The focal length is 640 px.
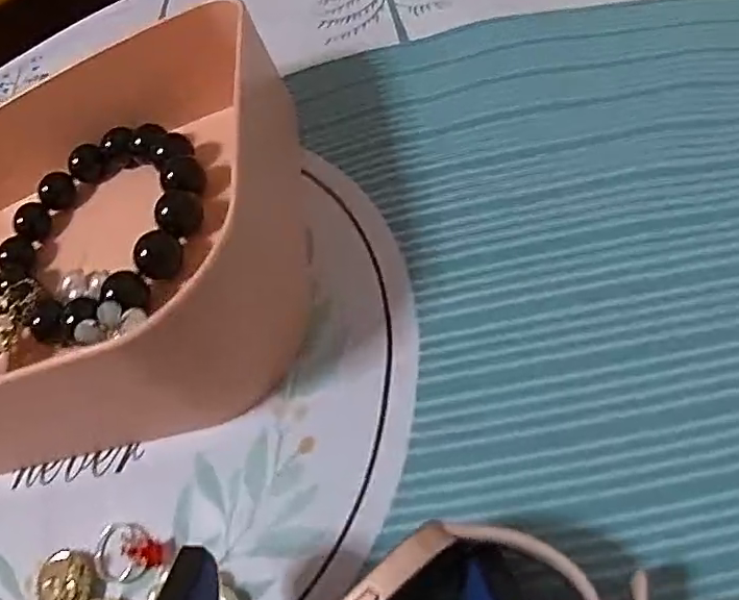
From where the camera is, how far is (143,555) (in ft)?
0.465

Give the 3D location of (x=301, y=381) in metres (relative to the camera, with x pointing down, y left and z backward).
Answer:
(0.020, 0.017, -0.159)

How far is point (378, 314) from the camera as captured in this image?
0.534 ft

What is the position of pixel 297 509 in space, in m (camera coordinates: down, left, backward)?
(0.048, 0.017, -0.141)

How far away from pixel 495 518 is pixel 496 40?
15.9 centimetres

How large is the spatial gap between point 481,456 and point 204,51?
0.159 m

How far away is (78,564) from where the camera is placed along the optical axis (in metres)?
0.145

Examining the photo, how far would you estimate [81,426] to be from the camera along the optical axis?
0.152 m

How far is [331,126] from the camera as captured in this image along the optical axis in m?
0.206

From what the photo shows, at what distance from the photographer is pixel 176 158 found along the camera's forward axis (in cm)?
19.5

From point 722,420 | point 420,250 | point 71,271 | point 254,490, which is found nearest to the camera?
point 722,420

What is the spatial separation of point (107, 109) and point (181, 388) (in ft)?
0.422

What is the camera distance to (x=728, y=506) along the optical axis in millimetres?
114

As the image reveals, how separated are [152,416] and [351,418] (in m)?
0.050

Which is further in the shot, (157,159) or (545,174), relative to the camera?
(157,159)

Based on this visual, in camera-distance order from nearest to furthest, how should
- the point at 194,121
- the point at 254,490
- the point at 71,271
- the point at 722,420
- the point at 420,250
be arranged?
the point at 722,420
the point at 254,490
the point at 420,250
the point at 71,271
the point at 194,121

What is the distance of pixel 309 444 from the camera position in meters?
0.149

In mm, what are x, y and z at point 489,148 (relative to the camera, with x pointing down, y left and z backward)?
(-45, -35, -182)

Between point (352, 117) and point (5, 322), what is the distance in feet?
0.432

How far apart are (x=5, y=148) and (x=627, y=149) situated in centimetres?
22.1

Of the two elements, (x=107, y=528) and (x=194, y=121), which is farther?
(x=194, y=121)

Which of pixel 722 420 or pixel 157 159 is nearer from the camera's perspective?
pixel 722 420

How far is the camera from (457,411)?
14.3cm
